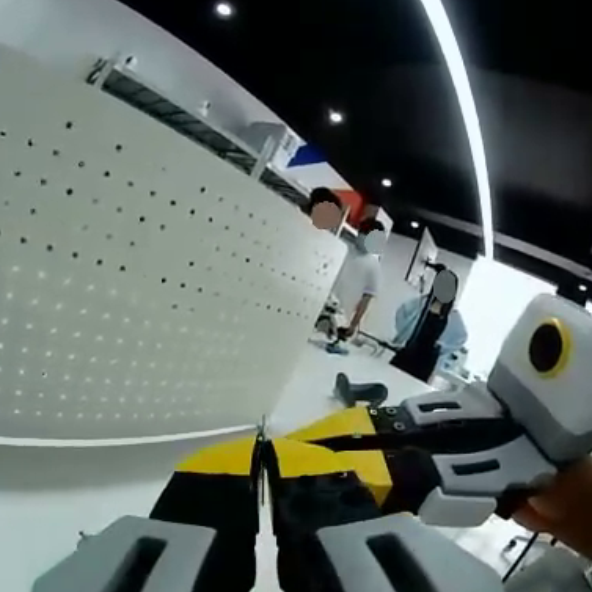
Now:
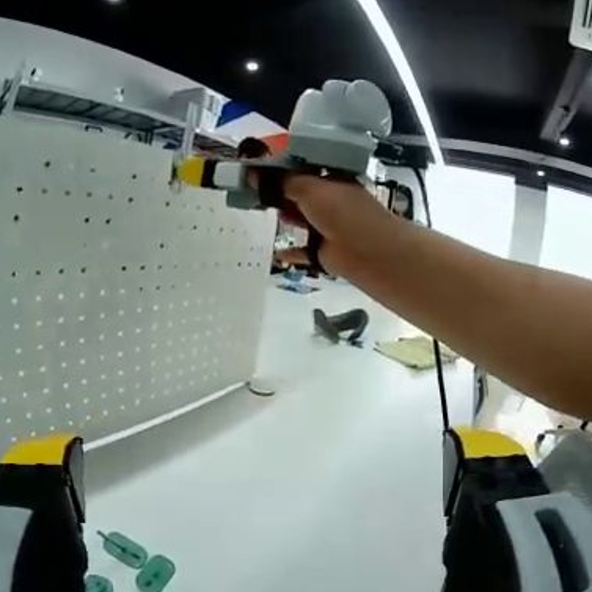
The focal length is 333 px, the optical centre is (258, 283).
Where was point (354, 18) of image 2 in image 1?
[442, 92]
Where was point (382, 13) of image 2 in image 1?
[470, 91]
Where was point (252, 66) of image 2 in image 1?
[335, 117]
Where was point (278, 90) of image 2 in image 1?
[354, 147]
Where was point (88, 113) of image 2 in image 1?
[169, 117]
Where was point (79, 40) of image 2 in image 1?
[177, 43]
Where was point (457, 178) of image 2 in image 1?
[502, 275]
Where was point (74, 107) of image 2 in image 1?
[157, 107]
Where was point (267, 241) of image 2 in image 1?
[320, 295]
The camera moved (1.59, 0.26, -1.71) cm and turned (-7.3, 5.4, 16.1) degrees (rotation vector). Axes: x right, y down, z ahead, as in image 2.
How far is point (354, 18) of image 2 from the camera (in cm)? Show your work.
In image 1: (442, 92)
Lens distortion: too large to triangulate
Estimated depth ≈ 202.6 cm
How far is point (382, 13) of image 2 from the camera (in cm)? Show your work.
In image 1: (470, 91)
Lens distortion: too large to triangulate
Estimated depth ≈ 148.8 cm
